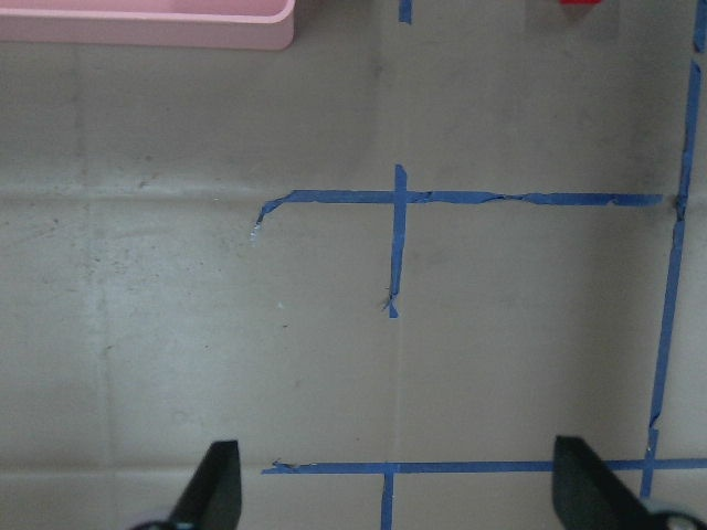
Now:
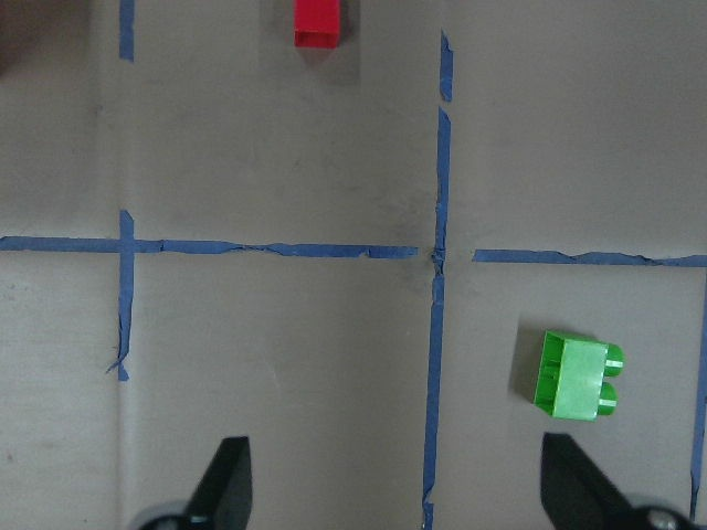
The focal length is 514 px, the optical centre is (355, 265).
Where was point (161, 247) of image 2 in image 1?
[430, 198]
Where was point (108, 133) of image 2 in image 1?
[387, 92]
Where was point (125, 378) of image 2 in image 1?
[395, 315]
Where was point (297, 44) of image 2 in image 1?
[562, 1]
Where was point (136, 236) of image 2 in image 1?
[408, 188]
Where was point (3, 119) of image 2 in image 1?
[296, 82]
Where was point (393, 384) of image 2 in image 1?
[631, 323]
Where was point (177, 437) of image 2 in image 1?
[437, 368]
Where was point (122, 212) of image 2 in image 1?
[397, 166]
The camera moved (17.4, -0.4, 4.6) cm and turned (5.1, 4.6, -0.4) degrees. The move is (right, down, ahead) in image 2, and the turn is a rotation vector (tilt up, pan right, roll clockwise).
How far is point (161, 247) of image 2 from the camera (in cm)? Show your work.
Match in image 1: (430, 198)
Lens distortion: small
Without the rotation = (430, 198) rotated by (-5.1, -4.6, 0.4) degrees = (388, 245)
Parallax in x = 388 − 161 = 227 px
Pixels from centre = 388 − 355 = 33 px
Depth = (focal length × move right − pixels from centre × move ahead) / parallax = (514 × 17.4 − 33 × 4.6) / 227 = (8943.6 − 151.8) / 227 = 8791.8 / 227 = 38.7 cm
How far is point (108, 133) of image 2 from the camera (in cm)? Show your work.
Match in image 1: (387, 92)
Lens distortion: small
Without the rotation = (387, 92) rotated by (-5.1, -4.6, 0.4) degrees = (346, 142)
Parallax in x = 346 − 108 = 238 px
Pixels from centre = 346 − 355 = -9 px
Depth = (focal length × move right − pixels from centre × move ahead) / parallax = (514 × 17.4 − (-9) × 4.6) / 238 = (8943.6 − (-41.4)) / 238 = 8985 / 238 = 37.8 cm
